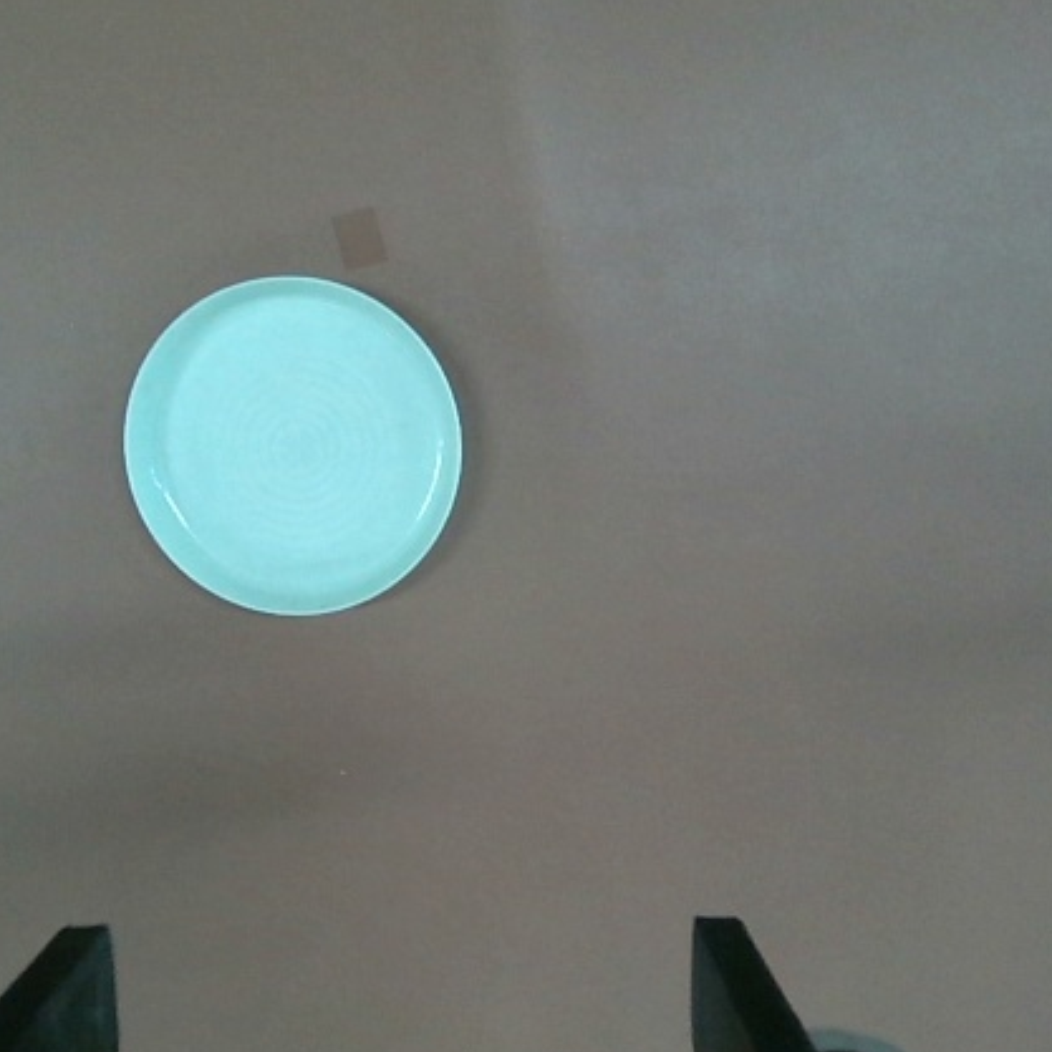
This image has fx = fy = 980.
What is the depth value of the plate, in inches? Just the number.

21.5

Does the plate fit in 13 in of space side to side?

yes

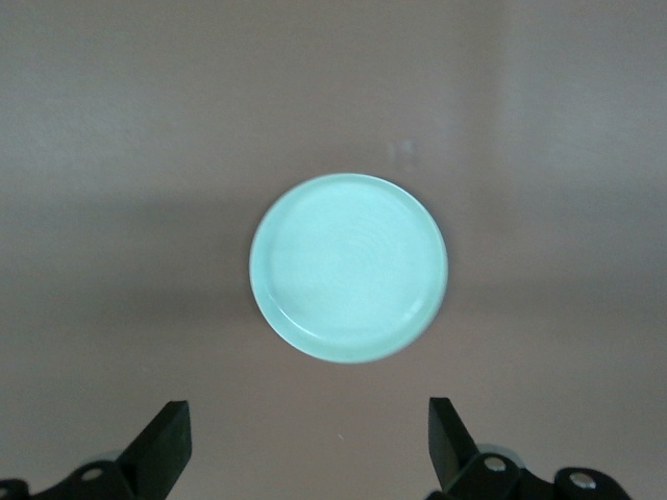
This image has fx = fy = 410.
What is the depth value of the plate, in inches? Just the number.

15.6

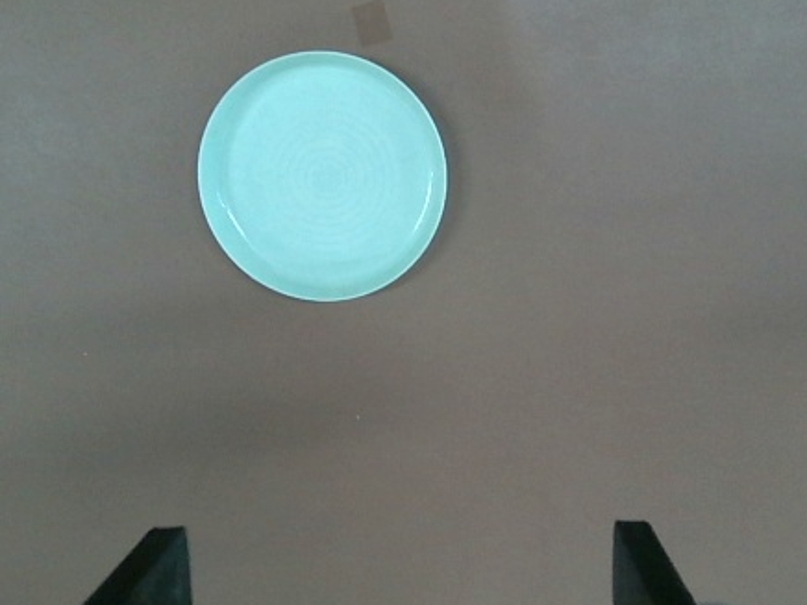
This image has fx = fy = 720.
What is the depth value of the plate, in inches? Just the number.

21.4

